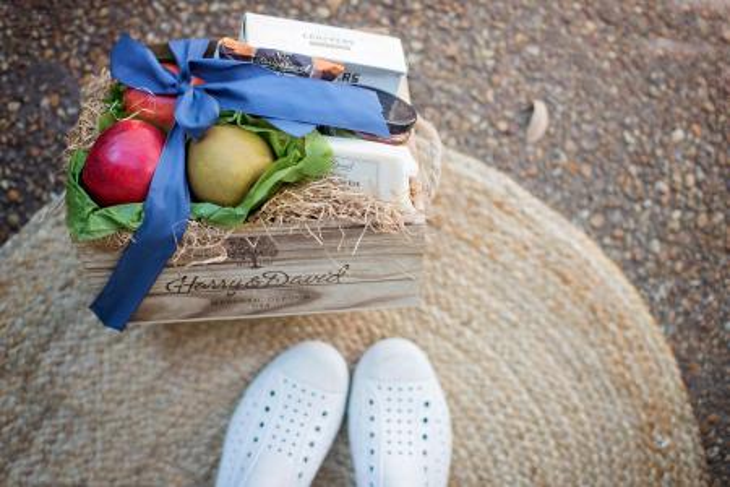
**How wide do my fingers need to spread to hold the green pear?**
About 2.8 in.

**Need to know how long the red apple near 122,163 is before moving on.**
About 3.0 in.

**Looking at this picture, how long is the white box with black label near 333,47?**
About 6.1 in.

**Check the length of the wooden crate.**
About 11.6 in.

